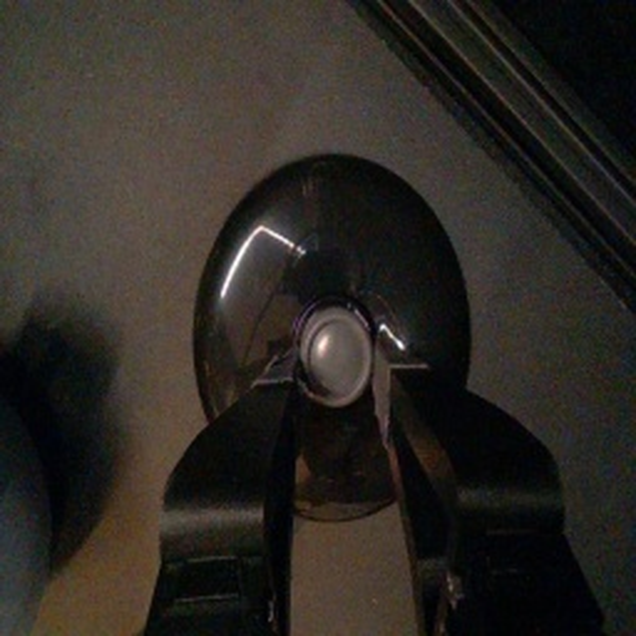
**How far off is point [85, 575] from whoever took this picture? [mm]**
~168 millimeters

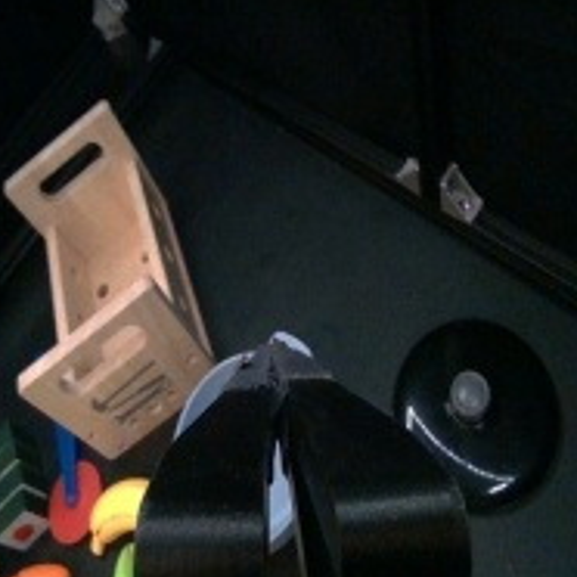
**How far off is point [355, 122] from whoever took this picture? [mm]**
~505 millimeters

